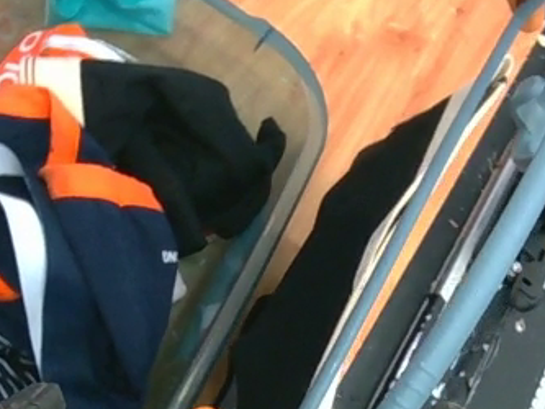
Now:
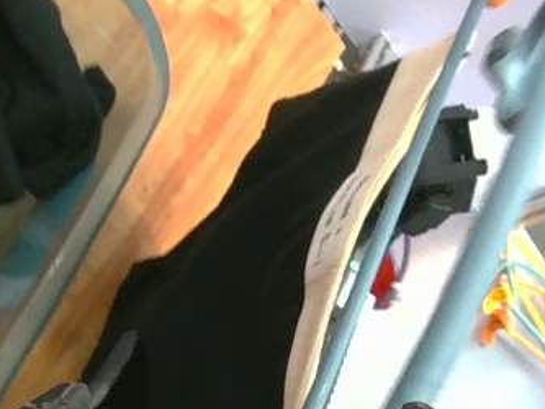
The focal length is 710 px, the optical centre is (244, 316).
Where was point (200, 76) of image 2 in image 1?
[382, 94]
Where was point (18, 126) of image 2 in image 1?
[200, 189]
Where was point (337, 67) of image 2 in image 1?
[540, 44]
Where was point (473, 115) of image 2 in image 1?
out of view
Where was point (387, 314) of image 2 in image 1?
out of view
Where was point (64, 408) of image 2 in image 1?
on the gripper
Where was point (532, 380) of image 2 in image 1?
out of view
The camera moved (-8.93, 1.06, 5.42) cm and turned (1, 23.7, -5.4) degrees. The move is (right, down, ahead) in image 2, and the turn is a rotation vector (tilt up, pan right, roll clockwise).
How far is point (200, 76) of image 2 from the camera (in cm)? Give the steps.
Match in image 1: (382, 94)
Lens distortion: small
Without the rotation = (382, 94) rotated by (-1, -23.7, 5.4) degrees = (104, 107)
Shift in x = 104 − 200 = -96 px
Pixels from centre = 104 − 244 = -140 px
Depth = (focal length × move right − pixels from centre × move ahead) / shift = (710 × (-8.93) − (-140) × 5.42) / (-96) = (-6340.3 − (-758.8)) / (-96) = -5581.5 / (-96) = 58.1 cm
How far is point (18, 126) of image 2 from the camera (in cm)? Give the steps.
Match in image 1: (200, 189)
Lens distortion: small
Without the rotation = (200, 189) rotated by (-1, -23.7, 5.4) degrees = (-106, 169)
Shift in x = -106 − 18 = -124 px
Pixels from centre = -106 − 244 = -350 px
Depth = (focal length × move right − pixels from centre × move ahead) / shift = (710 × (-8.93) − (-350) × 5.42) / (-124) = (-6340.3 − (-1897)) / (-124) = -4443.3 / (-124) = 35.8 cm
